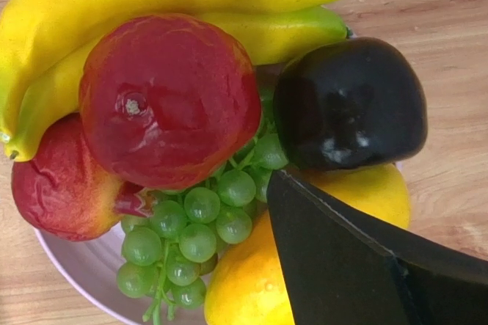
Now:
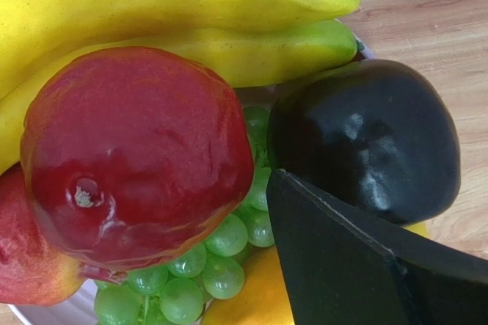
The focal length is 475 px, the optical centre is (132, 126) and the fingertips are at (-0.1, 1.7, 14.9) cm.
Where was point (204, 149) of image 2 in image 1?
[223, 78]
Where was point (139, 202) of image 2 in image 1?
[173, 113]
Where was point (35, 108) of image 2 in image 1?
[95, 51]
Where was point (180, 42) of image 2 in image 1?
[206, 21]
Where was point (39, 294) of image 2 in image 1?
[80, 221]
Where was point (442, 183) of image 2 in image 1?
[413, 130]
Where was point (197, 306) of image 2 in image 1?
[211, 245]
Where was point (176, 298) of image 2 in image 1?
[194, 236]
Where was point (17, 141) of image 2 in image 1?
[73, 89]
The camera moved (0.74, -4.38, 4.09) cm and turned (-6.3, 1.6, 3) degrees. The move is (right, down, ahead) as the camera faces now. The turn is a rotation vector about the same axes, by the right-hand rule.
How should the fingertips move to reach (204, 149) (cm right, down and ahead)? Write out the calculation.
In image 1: (223, 78)
Lens distortion: small
Corrected for the turn = (223, 78) rotated by (6.3, -1.6, -3) degrees = (207, 20)
Parallax in y = 20 - 149 = -129 px
Pixels from centre = 20 - 126 = -106 px
Depth = (focal length · move down - pixels from centre · move ahead) / parallax = (475 · (-4.38) - (-106) · 4.09) / (-129) = (-2080.5 - (-433.54)) / (-129) = -1646.96 / (-129) = 12.8 cm
Right of the camera = (x - centre x) · depth / focal length = (204 - 132) · 12.8 / 475 = 1.9 cm
Down from the camera = (y - centre y) · depth / focal length = (149 - 126) · 12.8 / 475 = 0.6 cm
Offset = (right, down, depth) - fingertips = (1.9, 0.6, 12.8) - (-0.1, 1.7, 14.9) = (2.0, -1.1, -2.1) cm
Between the fingers? no
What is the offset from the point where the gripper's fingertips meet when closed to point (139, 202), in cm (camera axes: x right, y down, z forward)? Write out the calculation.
In image 1: (173, 113)
Lens distortion: small
Corrected for the turn = (173, 113) rotated by (6.3, -1.6, -3) degrees = (158, 59)
Parallax in y = 59 - 202 = -143 px
Pixels from centre = 59 - 126 = -67 px
Depth = (focal length · move down - pixels from centre · move ahead) / parallax = (475 · (-4.38) - (-67) · 4.09) / (-143) = (-2080.5 - (-274.03)) / (-143) = -1806.47 / (-143) = 12.6 cm
Right of the camera = (x - centre x) · depth / focal length = (139 - 132) · 12.6 / 475 = 0.2 cm
Down from the camera = (y - centre y) · depth / focal length = (202 - 126) · 12.6 / 475 = 2.0 cm
Offset = (right, down, depth) - fingertips = (0.2, 2.0, 12.6) - (-0.1, 1.7, 14.9) = (0.3, 0.3, -2.3) cm
Between the fingers? maybe
